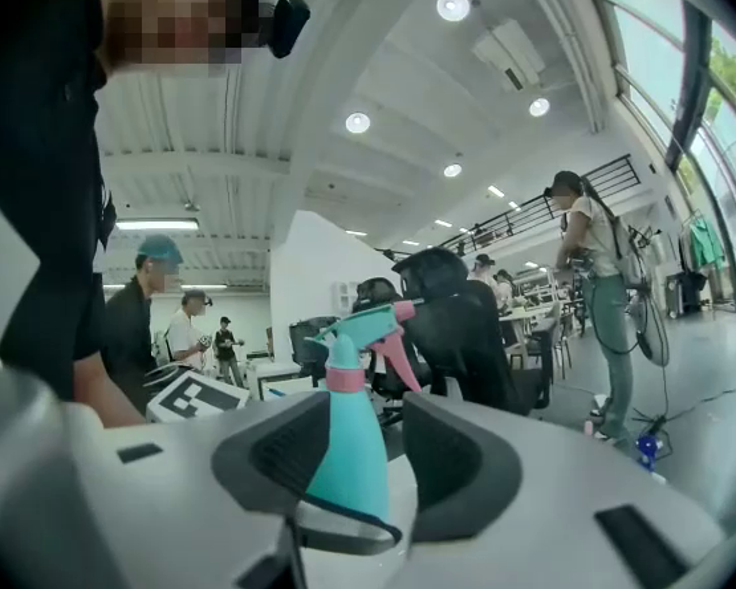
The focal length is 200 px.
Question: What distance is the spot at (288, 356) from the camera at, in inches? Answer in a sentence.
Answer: Along the camera's viewing axis, the spot at (288, 356) is 113.8 in out.

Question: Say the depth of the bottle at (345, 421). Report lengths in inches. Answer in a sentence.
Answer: The camera sees the bottle at (345, 421) at a depth of 5.0 in.

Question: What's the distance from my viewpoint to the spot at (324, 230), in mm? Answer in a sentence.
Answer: The distance between the lens and the spot at (324, 230) is 4270 mm.

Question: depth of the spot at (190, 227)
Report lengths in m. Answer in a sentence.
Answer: The distance from the camera to the spot at (190, 227) is 1.930 m.

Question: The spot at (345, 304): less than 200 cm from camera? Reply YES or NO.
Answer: NO

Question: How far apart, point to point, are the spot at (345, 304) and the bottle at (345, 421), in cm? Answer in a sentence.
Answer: The distance from the spot at (345, 304) to the bottle at (345, 421) is 407.7 cm.

